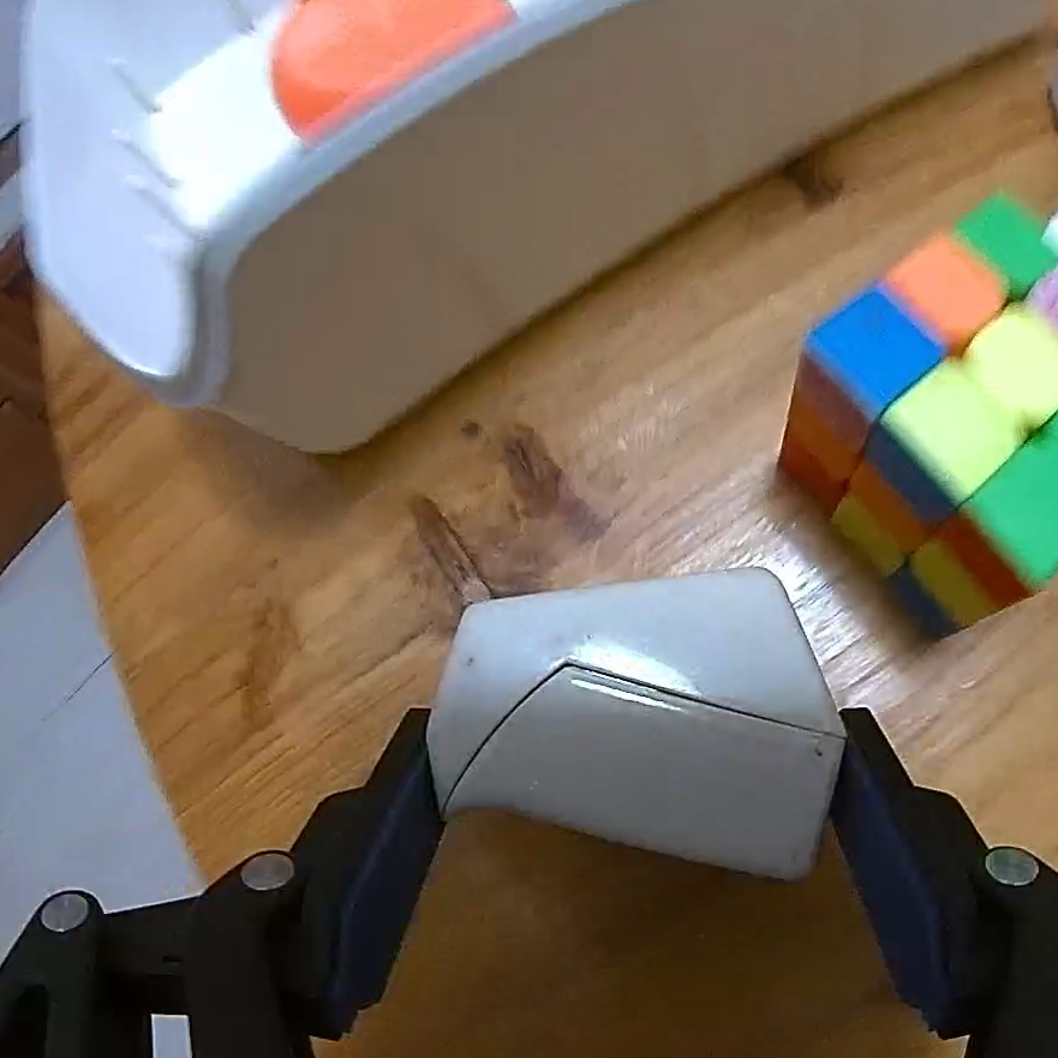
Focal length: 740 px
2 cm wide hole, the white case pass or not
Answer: No.
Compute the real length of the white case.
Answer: 5.7 cm.
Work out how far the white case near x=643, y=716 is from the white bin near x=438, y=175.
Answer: 9.5 cm.
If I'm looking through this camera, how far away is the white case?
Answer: 9.8 cm.
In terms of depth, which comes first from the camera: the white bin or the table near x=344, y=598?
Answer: The white bin.
